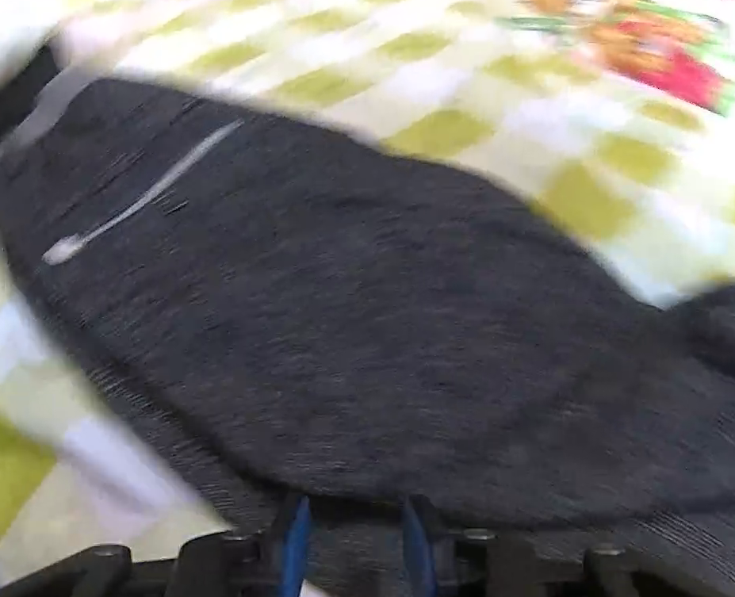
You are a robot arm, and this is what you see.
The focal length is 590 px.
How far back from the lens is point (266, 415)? 21.3 cm
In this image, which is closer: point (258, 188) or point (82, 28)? point (258, 188)
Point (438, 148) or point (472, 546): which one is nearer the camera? point (472, 546)
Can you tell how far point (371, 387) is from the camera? 22.2 cm
